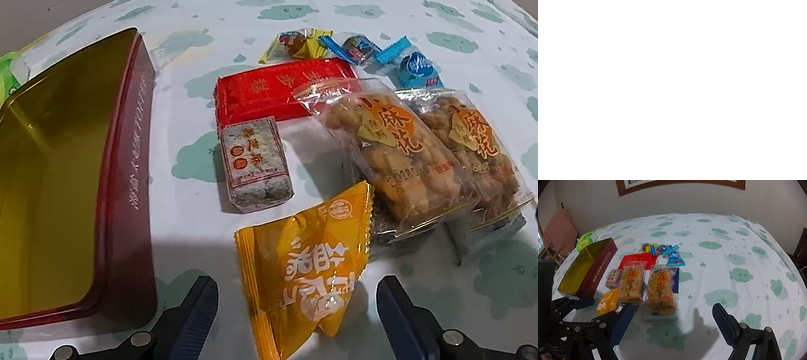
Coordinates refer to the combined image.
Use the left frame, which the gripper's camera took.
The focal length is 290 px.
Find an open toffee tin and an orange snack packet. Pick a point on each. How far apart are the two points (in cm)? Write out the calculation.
Open toffee tin: at (127, 149), depth ≈ 14.0 cm
Orange snack packet: at (308, 262), depth ≈ 10.6 cm
Offset in the image plane ≈ 11.3 cm
Depth offset = 14.0 - 10.6 = 3.4 cm
Total distance = √(offset in the image plane² + depth offset²) = √(11.3² + 3.4²) = 11.8 cm
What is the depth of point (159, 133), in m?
0.19
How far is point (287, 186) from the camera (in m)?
0.14
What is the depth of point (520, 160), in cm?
17.6
